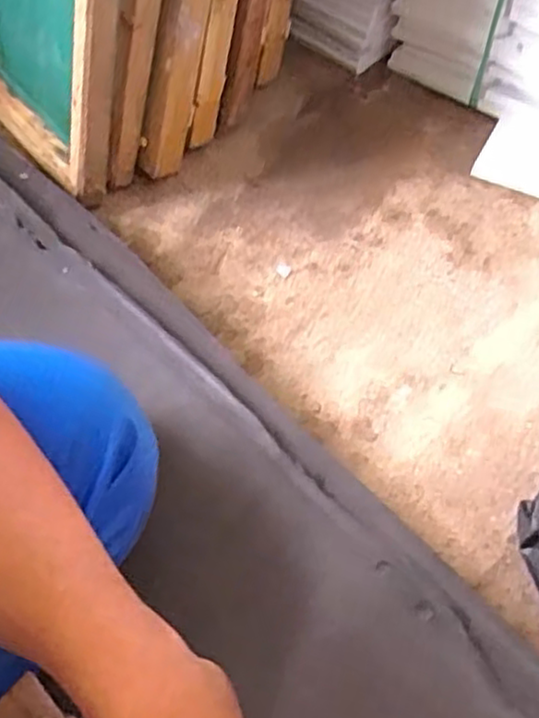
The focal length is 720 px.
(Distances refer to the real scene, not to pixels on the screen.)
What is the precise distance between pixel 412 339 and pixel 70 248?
1.044 ft

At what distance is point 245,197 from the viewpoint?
2.480ft

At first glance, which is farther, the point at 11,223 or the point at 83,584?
the point at 11,223

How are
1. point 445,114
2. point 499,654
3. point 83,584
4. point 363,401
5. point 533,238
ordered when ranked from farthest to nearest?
point 445,114 → point 533,238 → point 363,401 → point 499,654 → point 83,584

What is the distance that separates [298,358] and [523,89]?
38.0cm

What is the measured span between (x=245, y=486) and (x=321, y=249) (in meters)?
0.294

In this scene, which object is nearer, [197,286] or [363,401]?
[363,401]

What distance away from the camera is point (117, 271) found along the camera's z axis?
2.086 feet

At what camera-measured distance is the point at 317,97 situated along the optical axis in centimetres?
84.6

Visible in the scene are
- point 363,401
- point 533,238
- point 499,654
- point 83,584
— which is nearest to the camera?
point 83,584

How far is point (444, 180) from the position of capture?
2.467 ft

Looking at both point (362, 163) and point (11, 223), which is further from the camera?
point (362, 163)

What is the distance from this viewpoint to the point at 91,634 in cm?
33.9

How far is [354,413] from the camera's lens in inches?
24.87

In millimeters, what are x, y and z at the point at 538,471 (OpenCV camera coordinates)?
(219, 90, 587)

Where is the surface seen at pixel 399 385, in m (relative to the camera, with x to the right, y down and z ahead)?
(0.116, 0.022, 0.641)

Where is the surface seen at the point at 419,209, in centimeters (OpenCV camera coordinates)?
(15.5, -15.5, 73.3)

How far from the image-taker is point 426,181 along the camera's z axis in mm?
755

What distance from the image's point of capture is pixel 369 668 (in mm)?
461

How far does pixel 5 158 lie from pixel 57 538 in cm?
50.6

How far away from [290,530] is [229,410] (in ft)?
0.349

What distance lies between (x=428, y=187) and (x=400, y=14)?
0.212 metres

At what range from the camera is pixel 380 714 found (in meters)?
0.451
